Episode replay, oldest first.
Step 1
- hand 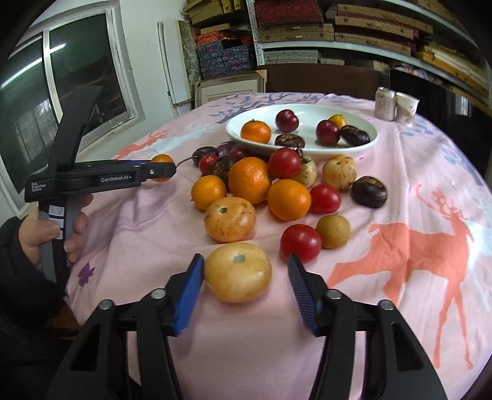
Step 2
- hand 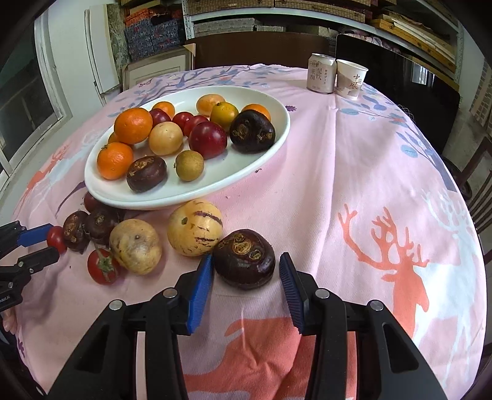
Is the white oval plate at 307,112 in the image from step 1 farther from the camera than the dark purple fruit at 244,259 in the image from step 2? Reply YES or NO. YES
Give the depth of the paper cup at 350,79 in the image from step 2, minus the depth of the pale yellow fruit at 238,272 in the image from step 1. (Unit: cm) 17.6 centimetres
